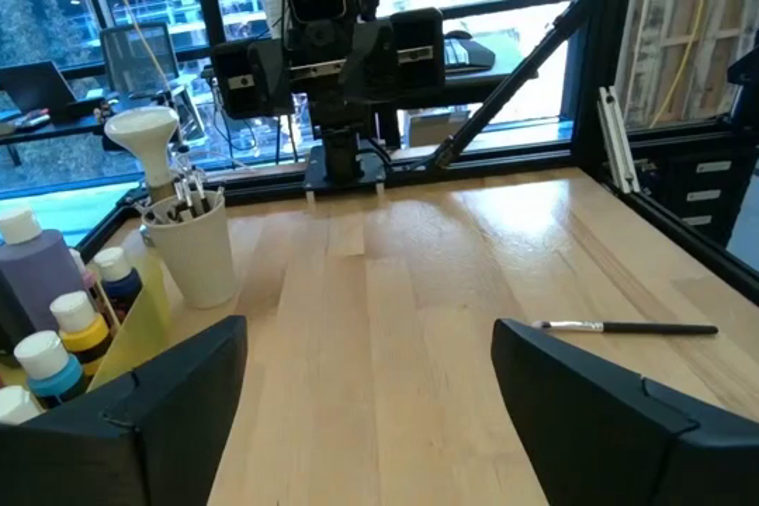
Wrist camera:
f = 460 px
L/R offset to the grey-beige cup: Left by 14.2 cm
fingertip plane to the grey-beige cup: 32.4 cm
